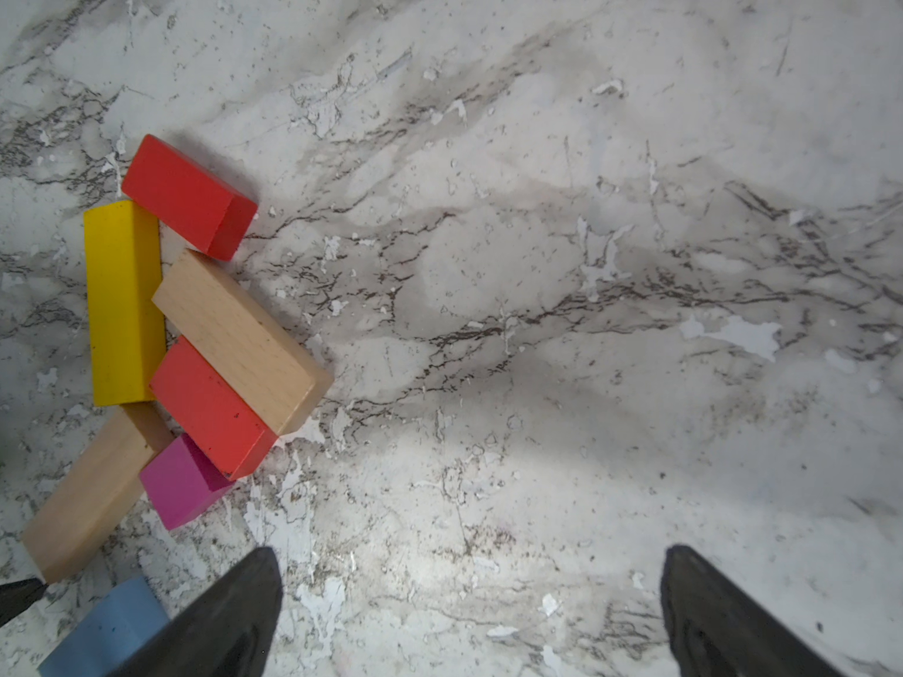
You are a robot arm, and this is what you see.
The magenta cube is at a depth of 179 mm.
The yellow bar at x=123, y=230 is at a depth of 191 mm.
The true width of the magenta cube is 33 mm.
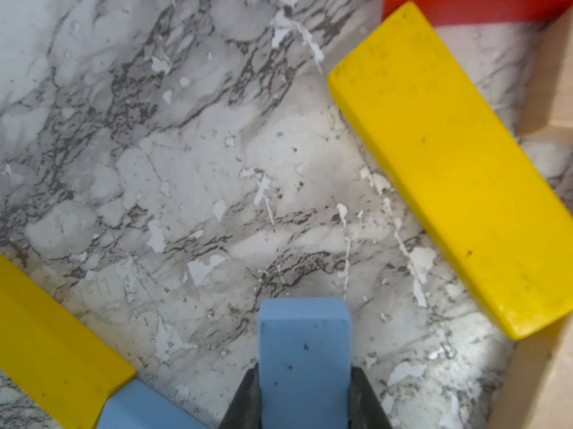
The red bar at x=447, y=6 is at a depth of 77 mm.
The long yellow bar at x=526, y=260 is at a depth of 76 mm.
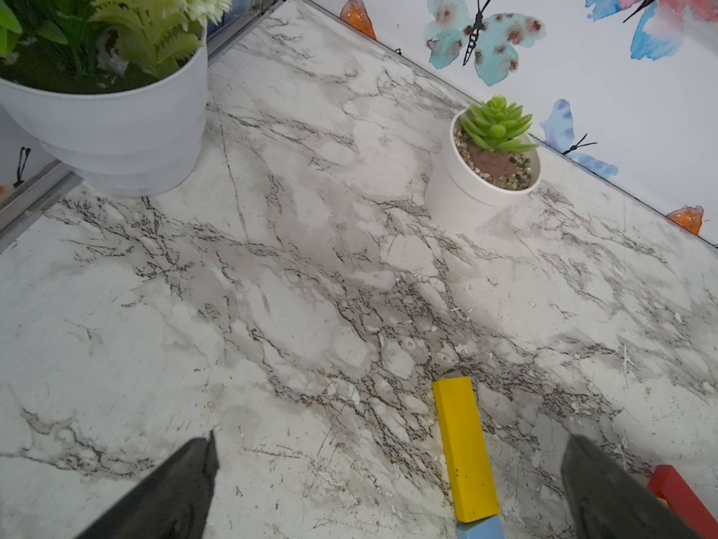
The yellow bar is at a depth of 260 mm.
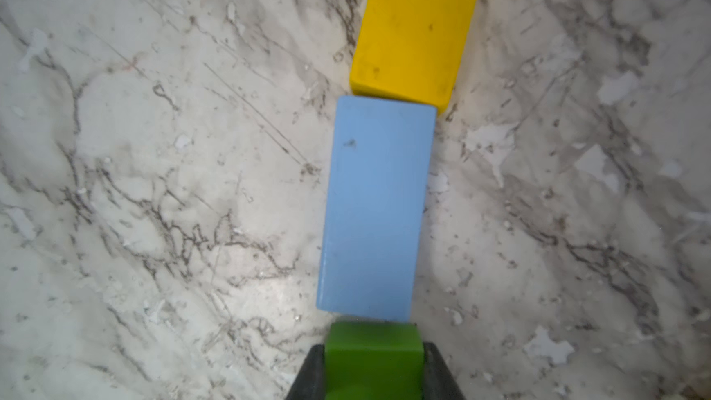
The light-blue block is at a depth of 80 mm.
